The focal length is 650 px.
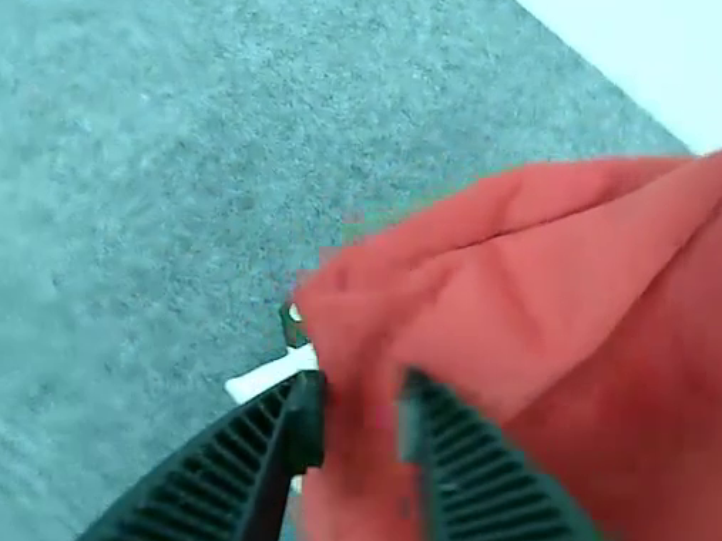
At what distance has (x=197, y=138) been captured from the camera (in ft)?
1.144

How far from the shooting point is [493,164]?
396mm

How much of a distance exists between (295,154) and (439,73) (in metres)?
0.122

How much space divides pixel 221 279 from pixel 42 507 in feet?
0.403

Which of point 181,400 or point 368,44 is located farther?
point 368,44

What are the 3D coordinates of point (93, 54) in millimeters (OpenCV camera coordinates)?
(-148, -119, 358)

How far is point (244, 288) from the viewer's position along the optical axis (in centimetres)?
31.5

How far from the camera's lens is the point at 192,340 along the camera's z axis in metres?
0.296

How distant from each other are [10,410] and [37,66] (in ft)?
0.619

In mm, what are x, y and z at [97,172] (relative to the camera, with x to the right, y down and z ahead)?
(-132, -49, 324)

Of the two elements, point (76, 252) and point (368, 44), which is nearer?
point (76, 252)

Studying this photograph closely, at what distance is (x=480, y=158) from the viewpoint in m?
0.395

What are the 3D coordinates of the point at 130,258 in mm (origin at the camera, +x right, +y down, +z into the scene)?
(-110, -6, 306)

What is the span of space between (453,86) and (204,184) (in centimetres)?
17.8

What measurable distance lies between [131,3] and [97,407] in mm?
242

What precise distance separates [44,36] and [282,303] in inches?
7.95

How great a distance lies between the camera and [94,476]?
0.260 meters

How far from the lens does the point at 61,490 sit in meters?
0.254

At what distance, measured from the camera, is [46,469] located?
256 millimetres

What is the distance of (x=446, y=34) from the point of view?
0.439 metres

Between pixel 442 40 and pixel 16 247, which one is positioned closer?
pixel 16 247
